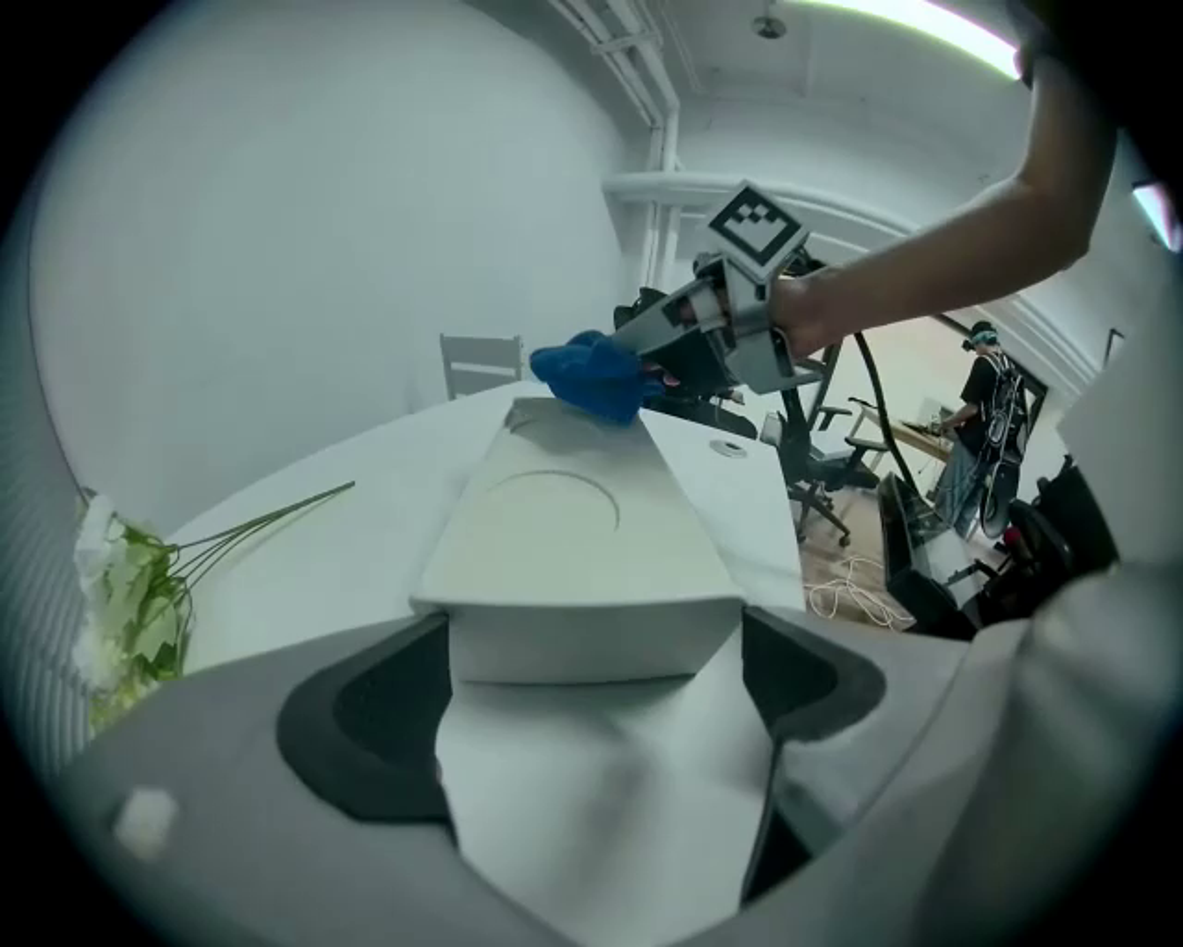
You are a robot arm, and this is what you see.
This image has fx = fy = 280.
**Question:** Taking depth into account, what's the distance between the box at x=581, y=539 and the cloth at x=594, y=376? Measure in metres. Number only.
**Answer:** 0.153

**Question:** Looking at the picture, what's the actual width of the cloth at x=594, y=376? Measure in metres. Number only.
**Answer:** 0.066

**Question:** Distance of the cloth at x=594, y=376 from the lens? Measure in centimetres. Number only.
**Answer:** 23.1

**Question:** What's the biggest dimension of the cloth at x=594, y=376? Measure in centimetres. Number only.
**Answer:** 9.9

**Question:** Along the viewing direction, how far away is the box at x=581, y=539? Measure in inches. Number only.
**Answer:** 5.1

